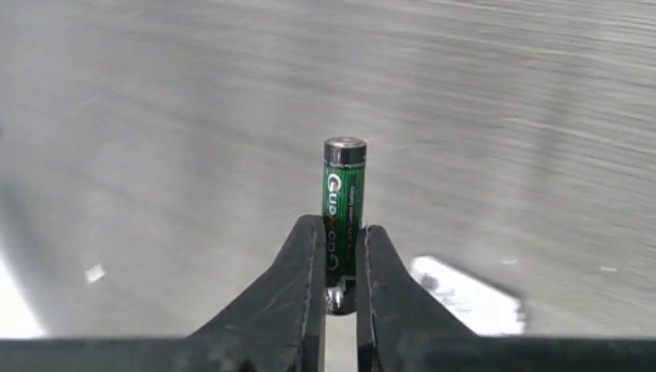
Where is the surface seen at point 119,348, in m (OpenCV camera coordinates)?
(-0.012, 0.009, 0.035)

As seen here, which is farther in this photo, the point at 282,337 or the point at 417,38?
the point at 417,38

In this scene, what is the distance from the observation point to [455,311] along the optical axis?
30.8cm

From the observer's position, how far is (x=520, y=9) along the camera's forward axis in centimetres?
29.5

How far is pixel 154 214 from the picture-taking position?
424 millimetres

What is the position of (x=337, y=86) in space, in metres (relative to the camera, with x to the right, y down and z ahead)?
(0.006, -0.057, 0.350)

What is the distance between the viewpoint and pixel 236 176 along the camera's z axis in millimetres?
387

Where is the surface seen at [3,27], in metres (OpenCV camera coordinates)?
(-0.276, -0.135, 0.525)

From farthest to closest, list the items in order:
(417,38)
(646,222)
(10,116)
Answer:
1. (10,116)
2. (417,38)
3. (646,222)

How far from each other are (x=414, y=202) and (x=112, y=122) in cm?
24.5

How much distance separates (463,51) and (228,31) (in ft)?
0.53

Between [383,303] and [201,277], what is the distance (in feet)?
1.06

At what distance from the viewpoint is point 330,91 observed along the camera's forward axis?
1.156 feet

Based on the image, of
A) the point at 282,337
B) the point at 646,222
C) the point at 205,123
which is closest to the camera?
the point at 282,337

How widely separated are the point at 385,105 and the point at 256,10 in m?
0.11

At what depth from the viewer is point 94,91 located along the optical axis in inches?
18.14

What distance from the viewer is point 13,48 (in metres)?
0.52

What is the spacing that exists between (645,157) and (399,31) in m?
0.14

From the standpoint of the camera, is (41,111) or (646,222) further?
(41,111)

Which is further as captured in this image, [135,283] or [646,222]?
[135,283]

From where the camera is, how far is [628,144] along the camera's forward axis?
0.27 m

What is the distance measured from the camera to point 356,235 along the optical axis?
12.8cm

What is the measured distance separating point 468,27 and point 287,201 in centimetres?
14.4
